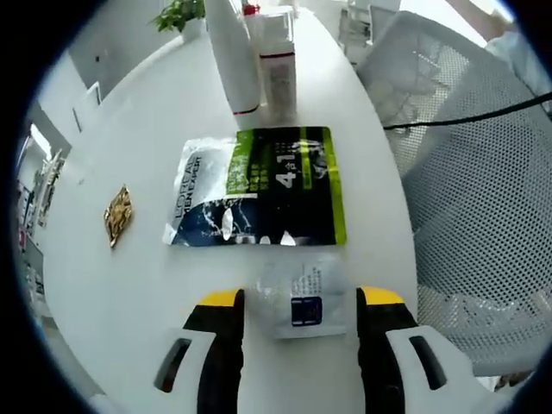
So how far away from us is point 439,223 in this picture? Answer in a sentence.
Relative to the camera, point 439,223 sits at a depth of 12.3 cm.
Which has the larger distance to the camera, point 197,311 or point 346,297? Answer in a sentence.
In this photo, of point 197,311 and point 346,297, the more distant one is point 346,297.
depth of point 444,152
Tell me briefly.
The image puts point 444,152 at a depth of 12.4 cm.
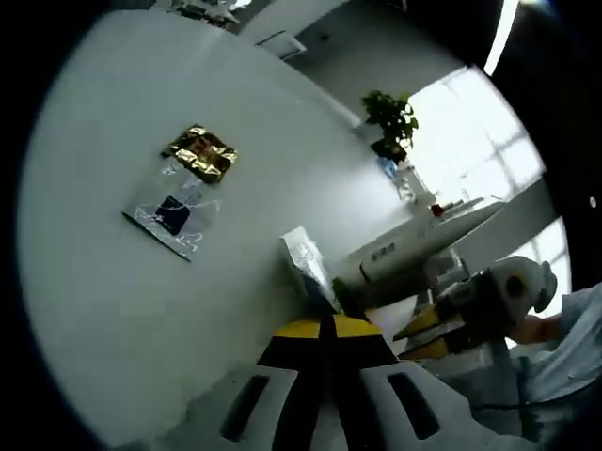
So how far away from us is point 475,209 in this picture? Answer in a sentence.
Relative to the camera, point 475,209 sits at a depth of 12.4 cm.
Which has the larger distance to the camera, point 260,312 or point 266,131? Answer in a sentence.
In this photo, of point 260,312 and point 266,131, the more distant one is point 266,131.
depth of point 289,196
Tell me briefly.
The image puts point 289,196 at a depth of 21.9 cm.
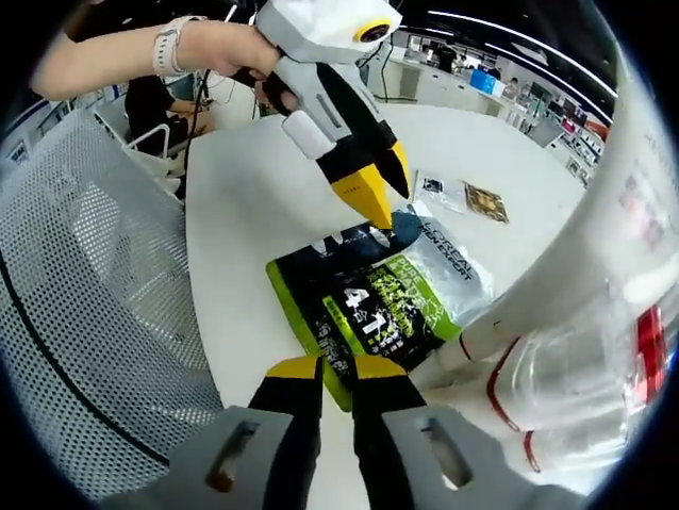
So how far away from us is point 365,66 in this picture? Answer in a sentence.
Relative to the camera, point 365,66 sits at a depth of 255.1 cm.
Which has the larger distance to the camera, point 229,394 or point 205,321? Answer in a sentence.
In this photo, of point 229,394 and point 205,321, the more distant one is point 205,321.
depth of point 408,122
Tell me briefly.
The image puts point 408,122 at a depth of 36.3 cm.
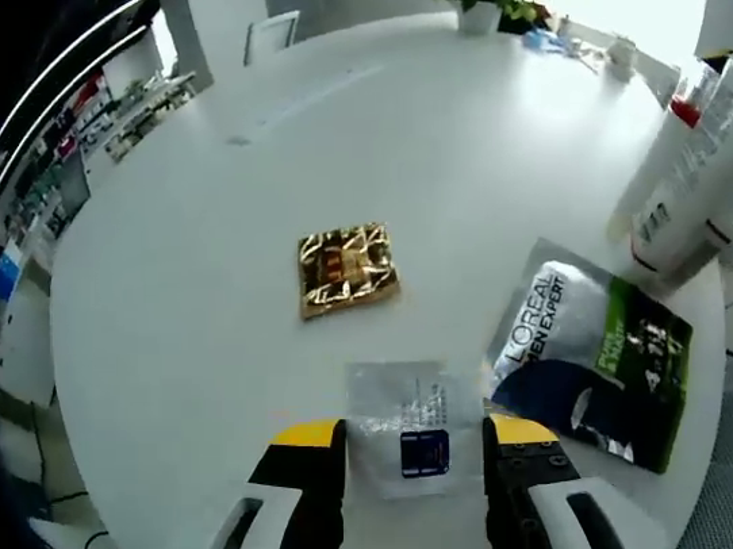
So how far away from us is point 607,273 in this picture? Answer in a sentence.
Relative to the camera, point 607,273 sits at a depth of 14.5 cm.
Which has the larger distance to the camera, point 350,110 or point 490,229? Answer in a sentence.
In this photo, of point 350,110 and point 490,229, the more distant one is point 350,110.
depth of point 237,277
Tell me briefly.
The image puts point 237,277 at a depth of 19.6 cm.
